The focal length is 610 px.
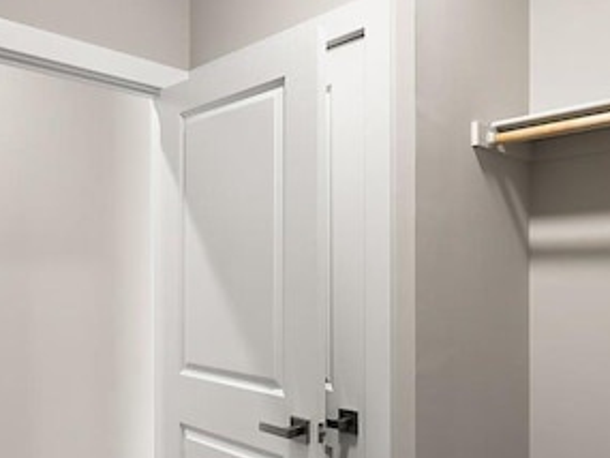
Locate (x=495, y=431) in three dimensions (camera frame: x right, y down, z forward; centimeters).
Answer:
(58, 62, 183)

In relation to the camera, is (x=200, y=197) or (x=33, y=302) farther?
(x=33, y=302)

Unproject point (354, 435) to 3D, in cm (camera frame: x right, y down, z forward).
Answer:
(14, 59, 168)

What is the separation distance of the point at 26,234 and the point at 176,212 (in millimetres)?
1269

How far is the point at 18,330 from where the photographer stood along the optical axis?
2.90 m

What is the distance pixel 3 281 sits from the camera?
2.87m

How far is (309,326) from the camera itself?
5.12ft

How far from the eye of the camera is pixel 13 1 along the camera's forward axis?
73.1 inches

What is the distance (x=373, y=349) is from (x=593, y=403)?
0.78 m

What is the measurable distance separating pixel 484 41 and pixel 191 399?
1435mm

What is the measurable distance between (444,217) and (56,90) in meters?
2.24

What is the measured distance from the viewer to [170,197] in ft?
6.97

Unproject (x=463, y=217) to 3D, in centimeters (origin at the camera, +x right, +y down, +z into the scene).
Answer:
(45, -3, 175)

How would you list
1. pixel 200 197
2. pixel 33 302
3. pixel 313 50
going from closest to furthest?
pixel 313 50
pixel 200 197
pixel 33 302

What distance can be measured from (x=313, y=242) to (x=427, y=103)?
1.56ft

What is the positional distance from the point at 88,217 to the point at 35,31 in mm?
1462

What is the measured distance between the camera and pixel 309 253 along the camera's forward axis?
157 cm

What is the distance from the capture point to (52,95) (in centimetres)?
309

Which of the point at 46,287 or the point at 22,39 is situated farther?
the point at 46,287

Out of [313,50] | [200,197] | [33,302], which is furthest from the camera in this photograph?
[33,302]

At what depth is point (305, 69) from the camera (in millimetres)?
1647

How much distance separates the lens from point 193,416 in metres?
1.95
